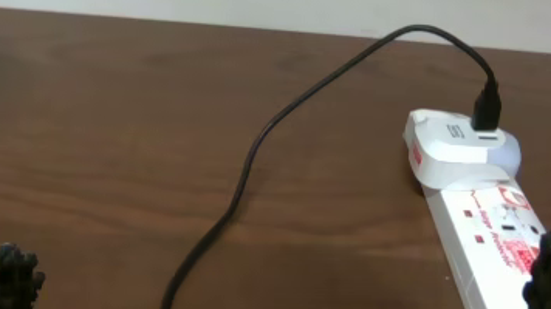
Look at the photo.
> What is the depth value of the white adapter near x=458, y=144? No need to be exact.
Approximately 33 centimetres.
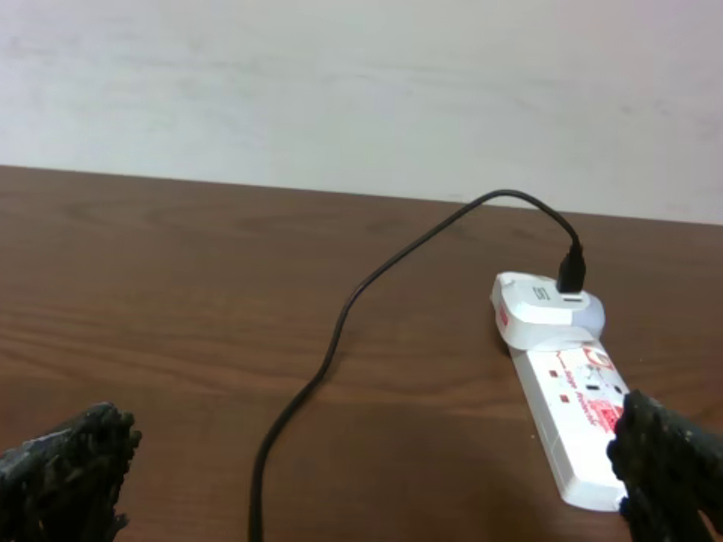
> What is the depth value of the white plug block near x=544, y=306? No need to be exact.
Approximately 33 centimetres.
